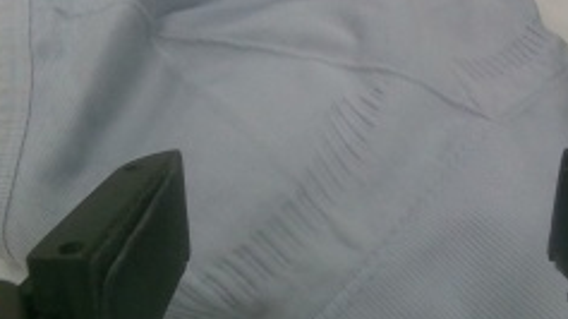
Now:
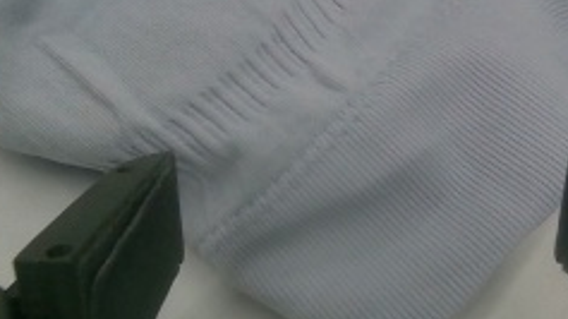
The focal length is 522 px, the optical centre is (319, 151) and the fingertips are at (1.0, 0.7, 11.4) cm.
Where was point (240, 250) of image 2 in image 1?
out of view
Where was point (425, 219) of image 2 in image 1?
out of view
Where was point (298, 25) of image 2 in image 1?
[319, 179]
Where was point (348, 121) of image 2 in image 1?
[364, 279]
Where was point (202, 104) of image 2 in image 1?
[236, 261]
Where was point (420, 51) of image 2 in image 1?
[429, 206]
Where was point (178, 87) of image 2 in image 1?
[215, 244]
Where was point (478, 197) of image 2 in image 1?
out of view
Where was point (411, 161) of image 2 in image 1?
[418, 316]
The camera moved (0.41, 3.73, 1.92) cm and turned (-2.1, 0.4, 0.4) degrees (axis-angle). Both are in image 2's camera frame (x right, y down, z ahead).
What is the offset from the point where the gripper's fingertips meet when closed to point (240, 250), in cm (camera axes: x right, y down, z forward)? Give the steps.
In image 1: out of view, so can't triangulate
Estimated depth ≈ 12.7 cm
Right of the camera = (x - centre x) * depth / focal length = (240 - 319) * 12.7 / 522 = -1.9 cm
Down from the camera = (y - centre y) * depth / focal length = (250 - 151) * 12.7 / 522 = 2.4 cm
From the fingertips = (right, down, depth) - fingertips = (-1.9, 2.4, 12.7) - (1.0, 0.7, 11.4) = (-2.9, 1.7, 1.3) cm
Is that point where the fingertips would close? no
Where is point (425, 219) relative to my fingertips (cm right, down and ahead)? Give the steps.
In image 1: out of view, so can't triangulate
Estimated depth ≈ 12.0 cm
Right of the camera = (x - centre x) * depth / focal length = (425 - 319) * 12.0 / 522 = 2.4 cm
Down from the camera = (y - centre y) * depth / focal length = (219 - 151) * 12.0 / 522 = 1.6 cm
From the fingertips = (right, down, depth) - fingertips = (2.4, 1.6, 12.0) - (1.0, 0.7, 11.4) = (1.4, 0.9, 0.6) cm
Is that point where the fingertips would close? yes
